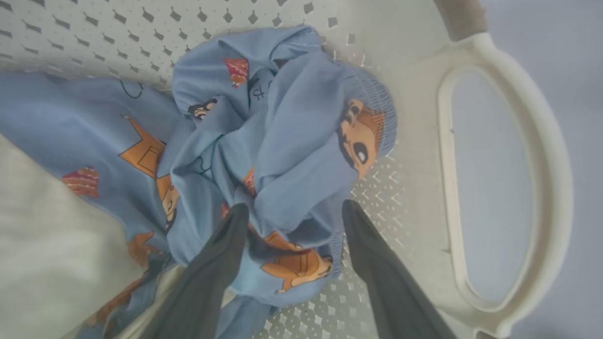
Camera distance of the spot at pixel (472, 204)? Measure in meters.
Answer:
0.257 meters
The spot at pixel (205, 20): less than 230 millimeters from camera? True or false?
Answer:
True
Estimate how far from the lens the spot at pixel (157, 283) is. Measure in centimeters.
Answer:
14.7 centimeters
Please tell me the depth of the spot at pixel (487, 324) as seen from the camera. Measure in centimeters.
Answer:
9.1 centimeters
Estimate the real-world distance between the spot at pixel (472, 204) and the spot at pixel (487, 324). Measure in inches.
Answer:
8.0 inches
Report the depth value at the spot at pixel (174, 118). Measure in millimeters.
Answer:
169 millimeters
